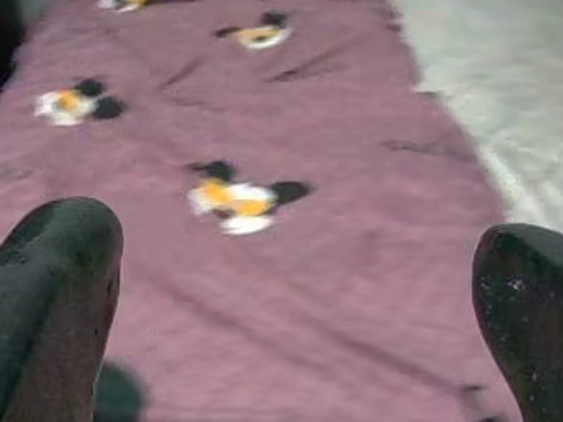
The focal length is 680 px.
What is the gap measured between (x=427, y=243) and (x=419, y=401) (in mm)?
190

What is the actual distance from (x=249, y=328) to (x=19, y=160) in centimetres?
40.8

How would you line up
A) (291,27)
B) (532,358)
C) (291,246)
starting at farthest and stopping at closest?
(291,27)
(291,246)
(532,358)

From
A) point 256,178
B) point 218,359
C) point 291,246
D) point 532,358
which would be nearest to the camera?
point 532,358

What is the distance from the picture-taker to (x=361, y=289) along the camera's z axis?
23.38 inches

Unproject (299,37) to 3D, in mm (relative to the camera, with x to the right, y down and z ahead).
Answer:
(27, -273, 1053)

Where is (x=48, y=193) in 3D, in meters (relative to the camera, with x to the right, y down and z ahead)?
(-0.259, -0.019, 0.737)

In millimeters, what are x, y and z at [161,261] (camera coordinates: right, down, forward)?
(-114, 48, 633)

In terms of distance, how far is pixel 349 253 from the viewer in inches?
25.20

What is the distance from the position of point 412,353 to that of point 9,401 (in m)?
0.491

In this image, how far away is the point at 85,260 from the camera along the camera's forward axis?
0.277 ft

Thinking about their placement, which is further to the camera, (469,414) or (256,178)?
(256,178)

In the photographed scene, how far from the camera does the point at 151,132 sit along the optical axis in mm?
837

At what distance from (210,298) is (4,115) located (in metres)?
0.479

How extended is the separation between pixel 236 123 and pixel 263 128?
0.037 m

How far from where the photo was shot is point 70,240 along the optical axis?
85 mm

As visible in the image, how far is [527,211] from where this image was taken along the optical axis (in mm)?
724

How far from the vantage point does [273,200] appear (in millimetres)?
716

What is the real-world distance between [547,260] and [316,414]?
16.79 inches

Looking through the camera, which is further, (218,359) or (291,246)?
(291,246)

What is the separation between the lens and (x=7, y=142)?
0.838 m

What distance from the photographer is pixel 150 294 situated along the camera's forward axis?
59.9 cm

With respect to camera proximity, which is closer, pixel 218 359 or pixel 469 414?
pixel 469 414
